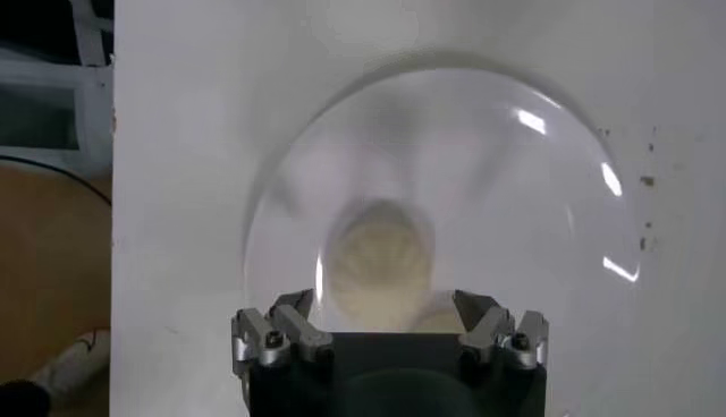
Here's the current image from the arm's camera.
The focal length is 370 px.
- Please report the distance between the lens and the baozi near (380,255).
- 303 mm
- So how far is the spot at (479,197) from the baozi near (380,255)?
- 95 mm
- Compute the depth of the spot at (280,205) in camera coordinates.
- 274 mm
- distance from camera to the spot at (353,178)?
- 290 mm
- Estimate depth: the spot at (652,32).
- 319 mm
